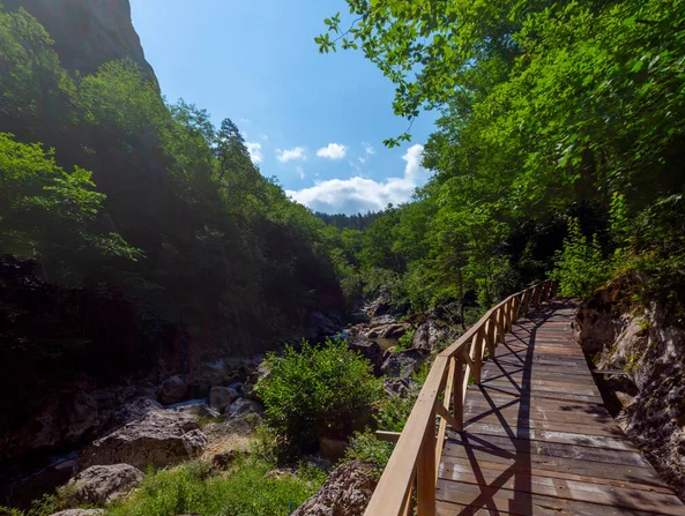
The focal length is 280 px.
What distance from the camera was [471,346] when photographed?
410 centimetres

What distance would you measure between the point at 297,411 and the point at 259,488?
218 cm

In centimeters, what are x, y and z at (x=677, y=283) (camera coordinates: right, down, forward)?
(449, 34, 380)

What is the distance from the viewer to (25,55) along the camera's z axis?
16928 millimetres

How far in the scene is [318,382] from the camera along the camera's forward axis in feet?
26.5

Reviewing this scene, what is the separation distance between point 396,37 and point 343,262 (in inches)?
1975

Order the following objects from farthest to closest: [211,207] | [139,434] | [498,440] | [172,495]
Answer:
[211,207] → [139,434] → [172,495] → [498,440]

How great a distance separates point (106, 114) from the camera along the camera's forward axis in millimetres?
19144

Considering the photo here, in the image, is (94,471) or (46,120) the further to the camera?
(46,120)

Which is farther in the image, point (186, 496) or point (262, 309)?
point (262, 309)

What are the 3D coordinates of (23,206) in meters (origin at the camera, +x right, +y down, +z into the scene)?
(-13.09, -2.14, 11.54)

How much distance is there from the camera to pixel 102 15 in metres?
34.9

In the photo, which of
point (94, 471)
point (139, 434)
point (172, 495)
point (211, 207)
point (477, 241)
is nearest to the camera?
point (172, 495)

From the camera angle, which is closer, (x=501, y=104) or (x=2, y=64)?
(x=501, y=104)

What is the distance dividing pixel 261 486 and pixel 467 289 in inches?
436

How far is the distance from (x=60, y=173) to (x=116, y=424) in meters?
12.7

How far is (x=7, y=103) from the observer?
1525cm

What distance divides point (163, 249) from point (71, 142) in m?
8.45

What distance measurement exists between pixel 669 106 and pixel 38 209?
1856cm

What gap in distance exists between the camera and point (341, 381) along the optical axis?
8188 mm

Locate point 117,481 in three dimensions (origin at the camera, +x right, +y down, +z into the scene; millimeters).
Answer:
(-5008, 4979, 6270)

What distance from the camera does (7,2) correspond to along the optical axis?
24429mm

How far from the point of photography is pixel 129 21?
42.3m
